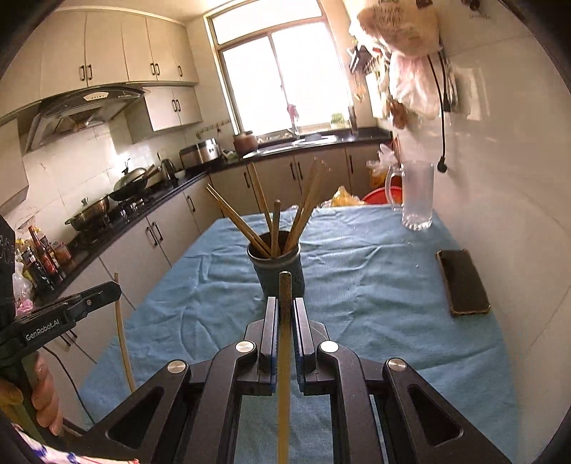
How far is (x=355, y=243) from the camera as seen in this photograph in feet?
1.51

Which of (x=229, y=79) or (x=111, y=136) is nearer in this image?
(x=111, y=136)

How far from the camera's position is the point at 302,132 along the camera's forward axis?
1.86m

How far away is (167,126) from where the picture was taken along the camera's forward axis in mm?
1471

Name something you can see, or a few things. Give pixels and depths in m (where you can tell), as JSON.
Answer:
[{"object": "cloth", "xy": [374, 286], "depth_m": 0.346}, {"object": "glass jug", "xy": [415, 194]}, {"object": "black phone", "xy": [462, 281], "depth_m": 0.278}, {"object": "chopstick", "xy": [284, 357]}, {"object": "cup", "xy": [279, 266]}]

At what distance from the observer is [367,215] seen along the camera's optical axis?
0.55 meters

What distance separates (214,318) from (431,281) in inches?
15.33

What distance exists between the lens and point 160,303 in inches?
16.72

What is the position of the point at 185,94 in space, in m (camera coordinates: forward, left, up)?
(1.608, 0.944, 1.492)

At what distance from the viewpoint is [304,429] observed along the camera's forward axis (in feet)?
0.59

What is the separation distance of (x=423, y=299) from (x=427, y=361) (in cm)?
11.1

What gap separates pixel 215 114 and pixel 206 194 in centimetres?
95.7

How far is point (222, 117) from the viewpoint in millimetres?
1877

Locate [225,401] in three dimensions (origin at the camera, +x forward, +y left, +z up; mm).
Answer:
(51, 17, -45)

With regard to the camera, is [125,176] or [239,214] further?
[239,214]

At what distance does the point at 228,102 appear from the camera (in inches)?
71.22

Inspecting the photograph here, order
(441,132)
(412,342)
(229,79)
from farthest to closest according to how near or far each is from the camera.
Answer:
(229,79) > (441,132) > (412,342)

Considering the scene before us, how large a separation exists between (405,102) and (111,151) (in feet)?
6.27
